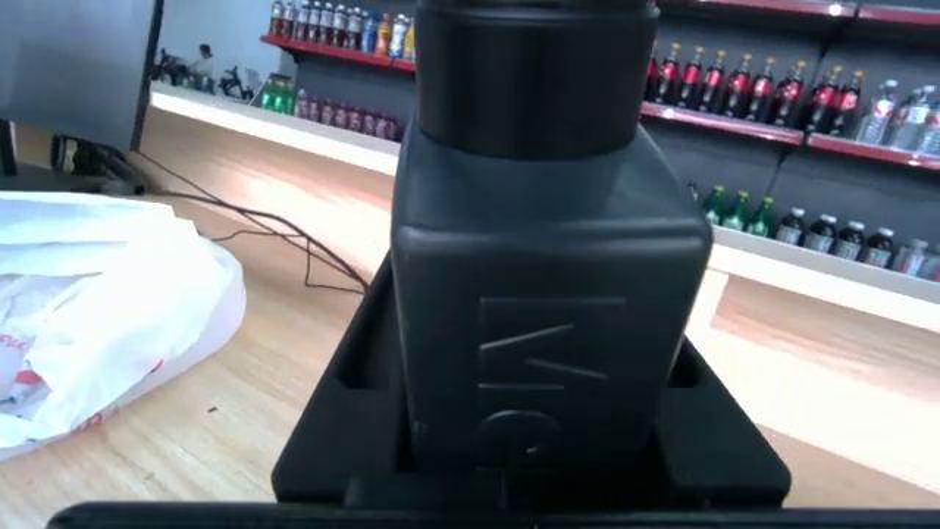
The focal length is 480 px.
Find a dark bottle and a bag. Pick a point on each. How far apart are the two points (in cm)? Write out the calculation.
Dark bottle: pixel (761, 88), depth ≈ 146.6 cm
Bag: pixel (122, 288), depth ≈ 32.3 cm
Difference in the image plane ≈ 128.8 cm
Depth difference = 146.6 − 32.3 = 114.3 cm
Straight-line distance = √(difference in the image plane² + depth difference²) = √(128.8² + 114.3²) = 172.2 cm
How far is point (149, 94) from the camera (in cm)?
54.5
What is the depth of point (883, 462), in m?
0.397
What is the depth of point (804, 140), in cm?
143.2
